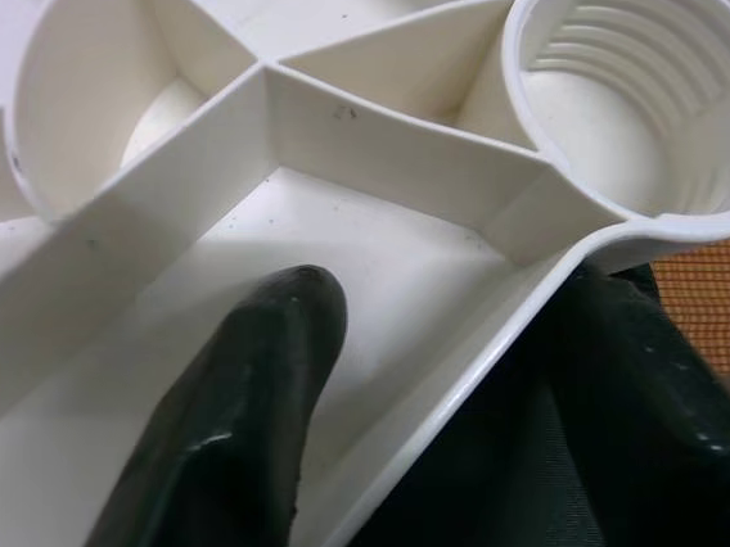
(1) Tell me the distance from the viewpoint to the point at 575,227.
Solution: 8.3 cm.
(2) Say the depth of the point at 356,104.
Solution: 8.9 cm.
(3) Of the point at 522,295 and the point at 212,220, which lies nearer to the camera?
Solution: The point at 522,295.
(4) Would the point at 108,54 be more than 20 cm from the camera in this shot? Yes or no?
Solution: No.
